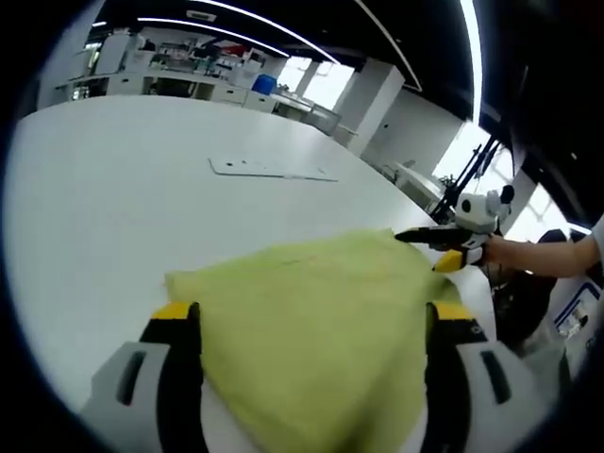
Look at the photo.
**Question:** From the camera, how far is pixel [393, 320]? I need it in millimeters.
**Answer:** About 188 mm from the camera.

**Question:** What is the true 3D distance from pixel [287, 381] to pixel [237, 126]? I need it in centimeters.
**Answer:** My estimate is 56.3 cm.

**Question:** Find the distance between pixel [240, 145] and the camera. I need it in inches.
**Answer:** Pixel [240, 145] sits about 15.0 in away.

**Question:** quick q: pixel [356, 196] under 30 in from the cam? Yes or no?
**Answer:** yes

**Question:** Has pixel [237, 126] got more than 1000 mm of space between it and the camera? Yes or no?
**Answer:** no

